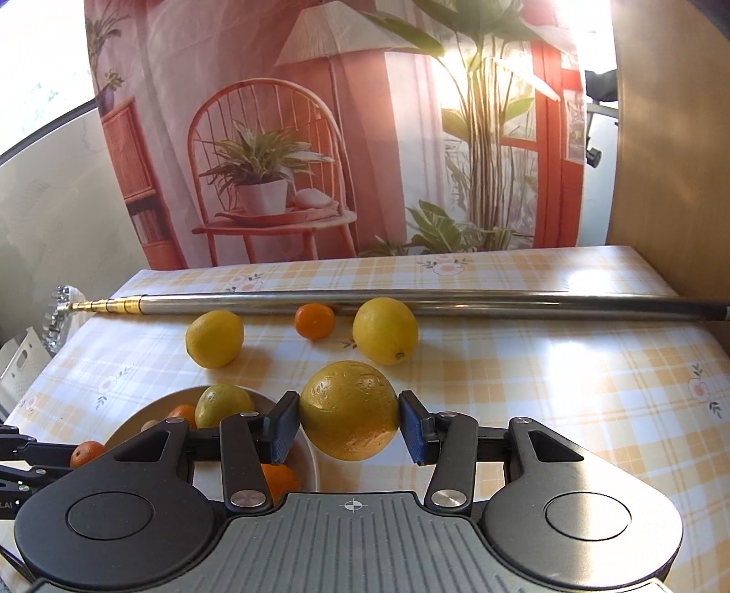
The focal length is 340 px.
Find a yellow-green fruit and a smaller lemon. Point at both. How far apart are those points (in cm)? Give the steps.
Yellow-green fruit: pixel (348, 404), depth ~ 12.5 cm
Smaller lemon: pixel (214, 338), depth ~ 30.4 cm
Difference in the image plane ~ 12.8 cm
Depth difference = 30.4 - 12.5 = 17.9 cm
Straight-line distance = sqrt(difference in the image plane**2 + depth difference**2) = sqrt(12.8**2 + 17.9**2) = 22.0 cm
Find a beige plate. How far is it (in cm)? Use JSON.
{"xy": [300, 458], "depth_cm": 21.1}
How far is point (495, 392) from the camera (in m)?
0.250
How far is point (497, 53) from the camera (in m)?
0.433
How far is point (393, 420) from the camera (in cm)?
12.9
